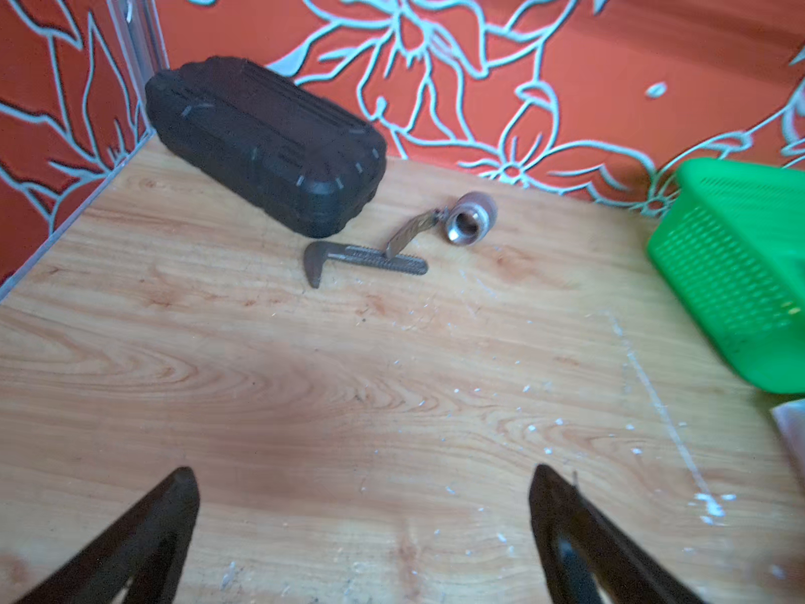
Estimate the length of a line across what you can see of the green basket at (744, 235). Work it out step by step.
Actual size ≈ 24.2 cm
Edges: (742, 163), (742, 376)
Size in pixels = 376 - 163 = 213 px
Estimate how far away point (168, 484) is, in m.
0.083
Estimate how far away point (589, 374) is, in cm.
31.1
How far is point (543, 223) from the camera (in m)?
0.437
